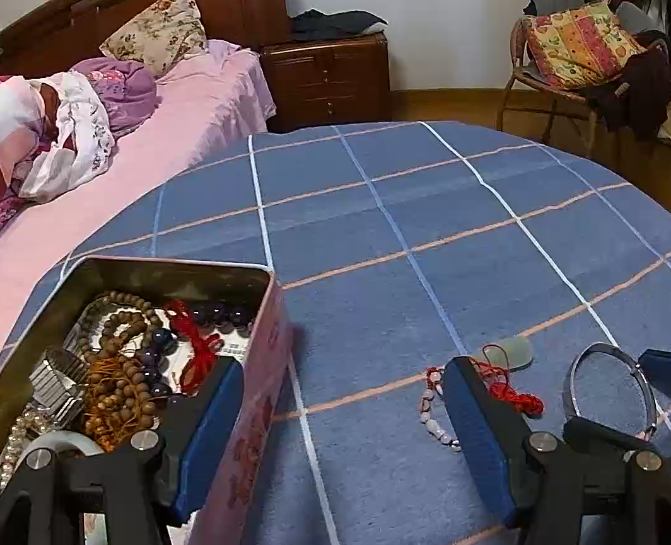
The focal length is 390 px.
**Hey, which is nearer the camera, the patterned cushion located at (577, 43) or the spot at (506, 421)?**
The spot at (506, 421).

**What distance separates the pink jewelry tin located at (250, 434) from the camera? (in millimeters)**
154 mm.

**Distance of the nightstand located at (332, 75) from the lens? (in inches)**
58.0 in.

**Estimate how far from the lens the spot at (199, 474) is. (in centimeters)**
7.3 cm.

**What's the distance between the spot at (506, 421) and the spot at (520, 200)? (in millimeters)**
246 mm.

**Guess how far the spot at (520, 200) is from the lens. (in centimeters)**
28.2 cm.

